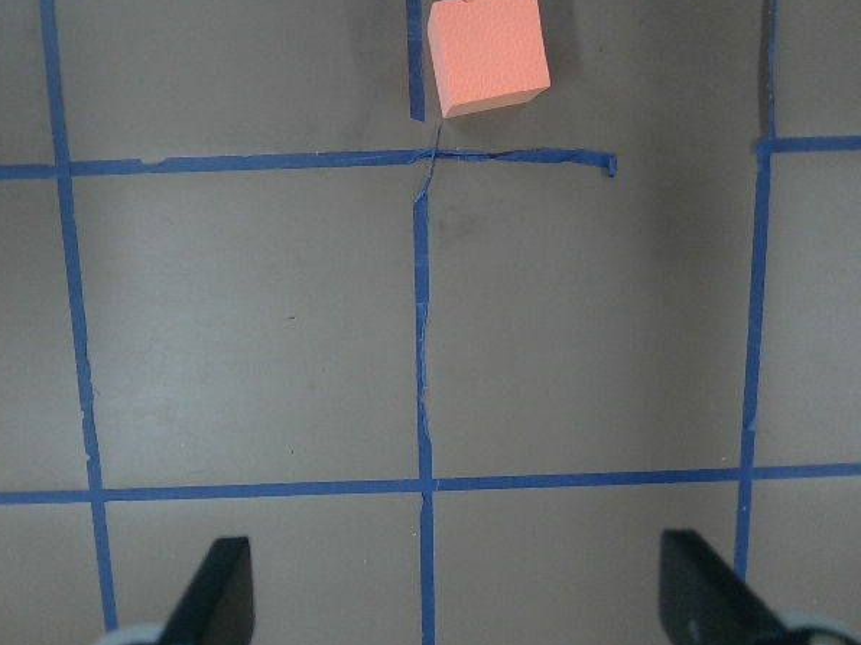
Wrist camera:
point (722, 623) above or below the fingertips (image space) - below
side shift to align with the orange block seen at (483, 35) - right 3.2 centimetres
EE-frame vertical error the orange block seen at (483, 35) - up 19.0 centimetres
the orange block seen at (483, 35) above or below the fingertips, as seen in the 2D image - above
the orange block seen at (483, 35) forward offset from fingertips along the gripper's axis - 24.4 centimetres
